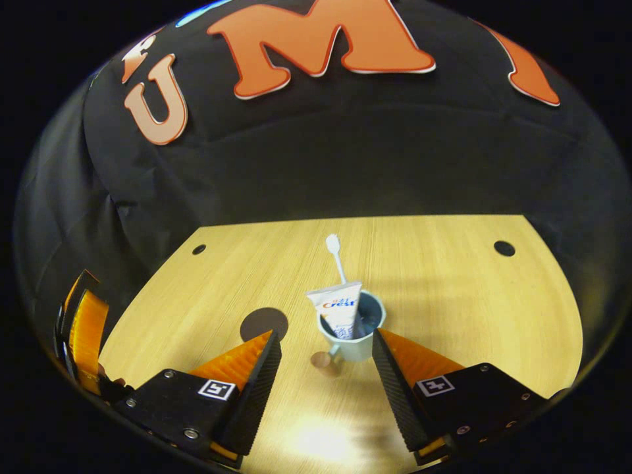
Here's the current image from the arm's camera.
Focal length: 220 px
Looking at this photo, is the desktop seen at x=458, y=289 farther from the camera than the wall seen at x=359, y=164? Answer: no
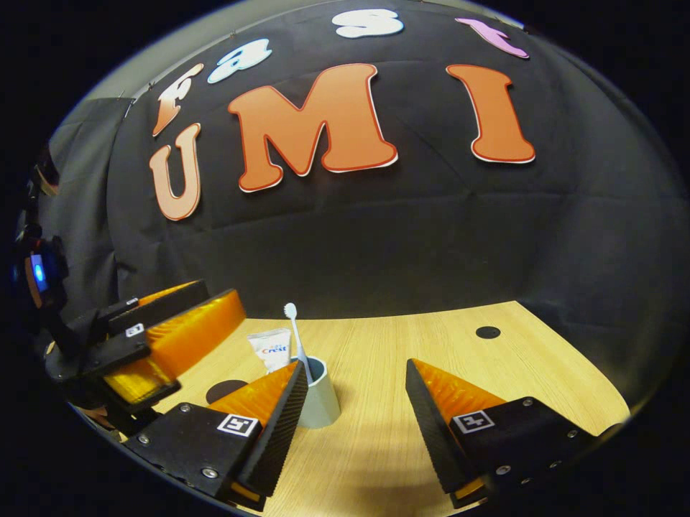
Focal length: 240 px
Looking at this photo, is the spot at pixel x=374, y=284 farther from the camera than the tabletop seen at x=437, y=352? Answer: yes
